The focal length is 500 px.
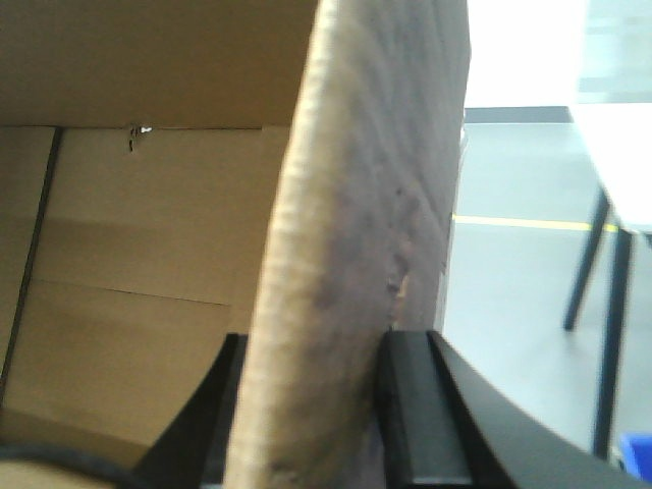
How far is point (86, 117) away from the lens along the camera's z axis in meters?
0.398

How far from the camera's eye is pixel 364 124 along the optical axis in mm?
83

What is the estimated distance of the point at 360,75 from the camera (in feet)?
0.266

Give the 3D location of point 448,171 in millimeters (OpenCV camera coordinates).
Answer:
(51, -23, 207)

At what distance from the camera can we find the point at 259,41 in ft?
0.835

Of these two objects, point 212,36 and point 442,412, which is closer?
point 442,412

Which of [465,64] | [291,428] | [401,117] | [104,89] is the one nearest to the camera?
[291,428]

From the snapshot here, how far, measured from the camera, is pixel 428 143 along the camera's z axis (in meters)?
0.150

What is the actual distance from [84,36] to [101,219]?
0.571 ft

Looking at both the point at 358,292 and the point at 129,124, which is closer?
the point at 358,292

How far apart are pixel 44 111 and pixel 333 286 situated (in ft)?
1.320

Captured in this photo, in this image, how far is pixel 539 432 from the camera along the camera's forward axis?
74 mm

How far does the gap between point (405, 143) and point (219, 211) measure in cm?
27.0

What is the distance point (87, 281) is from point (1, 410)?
136mm

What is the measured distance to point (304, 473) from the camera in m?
0.075

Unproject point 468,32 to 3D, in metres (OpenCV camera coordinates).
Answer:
(0.057, -0.078, 0.203)

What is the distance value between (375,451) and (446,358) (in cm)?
3.1

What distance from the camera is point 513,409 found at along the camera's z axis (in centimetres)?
8.1

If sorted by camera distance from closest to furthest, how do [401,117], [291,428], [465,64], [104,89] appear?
[291,428] → [401,117] → [465,64] → [104,89]

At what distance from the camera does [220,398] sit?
9.1 centimetres

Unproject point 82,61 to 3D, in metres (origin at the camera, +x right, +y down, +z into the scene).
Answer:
(-0.145, -0.099, 0.302)

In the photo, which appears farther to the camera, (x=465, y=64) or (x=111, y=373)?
(x=111, y=373)

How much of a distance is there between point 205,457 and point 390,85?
0.073 metres
